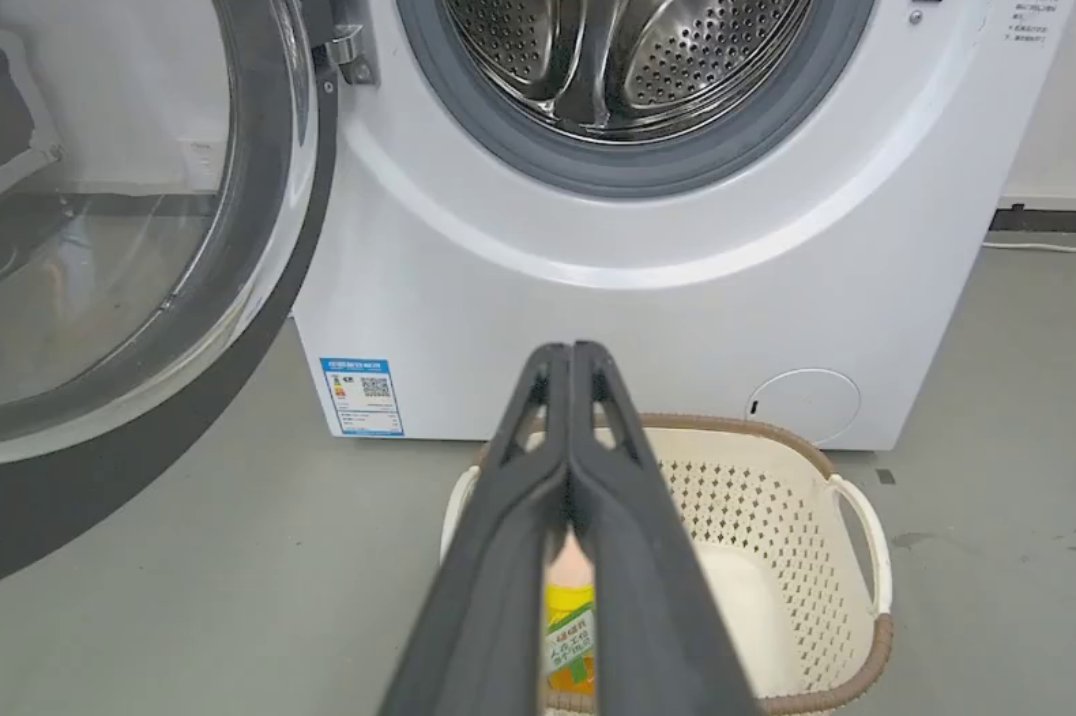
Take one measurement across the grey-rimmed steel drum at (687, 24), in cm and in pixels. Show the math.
True span ≈ 33.3 cm
Edges: (403, 24), (864, 24)
Span in pixels = 864 - 403 = 461 px
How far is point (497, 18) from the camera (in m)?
0.820
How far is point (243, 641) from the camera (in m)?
0.574
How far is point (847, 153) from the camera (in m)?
0.525
